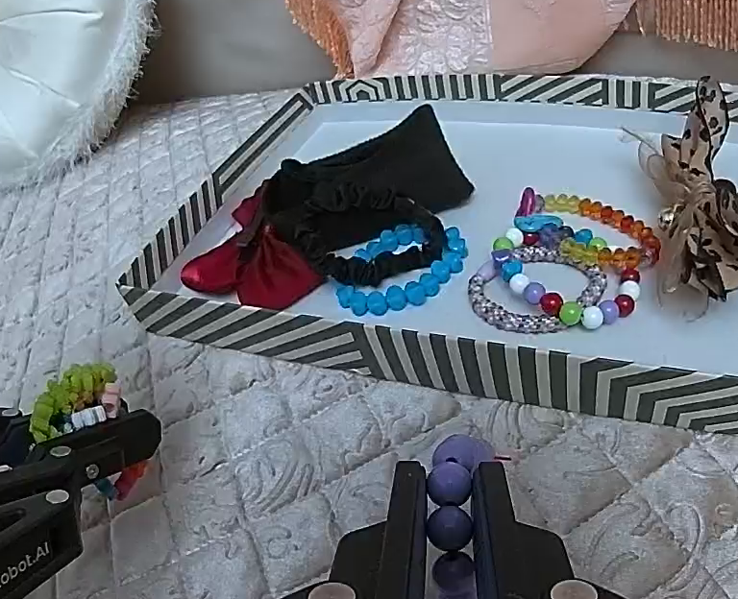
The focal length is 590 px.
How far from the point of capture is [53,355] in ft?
1.08

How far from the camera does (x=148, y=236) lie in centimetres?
40.6

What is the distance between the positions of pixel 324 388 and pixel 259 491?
5.5 cm

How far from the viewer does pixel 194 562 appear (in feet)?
0.67

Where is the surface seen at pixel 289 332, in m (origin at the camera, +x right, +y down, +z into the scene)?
(-0.034, 0.014, 0.250)

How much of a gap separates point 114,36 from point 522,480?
52.8 centimetres

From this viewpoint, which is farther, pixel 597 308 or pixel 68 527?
pixel 597 308

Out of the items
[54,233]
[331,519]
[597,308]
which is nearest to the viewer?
[331,519]

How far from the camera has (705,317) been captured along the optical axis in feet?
0.75

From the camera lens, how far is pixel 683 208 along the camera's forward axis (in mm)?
241

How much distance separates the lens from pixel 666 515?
6.82 inches

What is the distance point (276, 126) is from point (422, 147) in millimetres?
137

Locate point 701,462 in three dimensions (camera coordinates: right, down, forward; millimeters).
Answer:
(119, 58, 184)

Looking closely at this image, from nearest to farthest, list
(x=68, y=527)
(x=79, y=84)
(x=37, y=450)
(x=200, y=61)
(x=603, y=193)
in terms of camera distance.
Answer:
(x=68, y=527) < (x=37, y=450) < (x=603, y=193) < (x=79, y=84) < (x=200, y=61)

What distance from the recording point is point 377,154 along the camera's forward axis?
30.3 cm

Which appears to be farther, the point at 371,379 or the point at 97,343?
the point at 97,343

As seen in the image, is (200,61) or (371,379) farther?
(200,61)

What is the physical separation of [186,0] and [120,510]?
1.788 feet

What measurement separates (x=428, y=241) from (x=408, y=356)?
8.3 centimetres

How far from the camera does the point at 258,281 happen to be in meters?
0.30

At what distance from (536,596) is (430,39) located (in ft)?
1.55

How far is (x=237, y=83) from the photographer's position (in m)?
0.63

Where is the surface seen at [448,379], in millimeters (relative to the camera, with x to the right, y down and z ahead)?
(31, 31, 228)
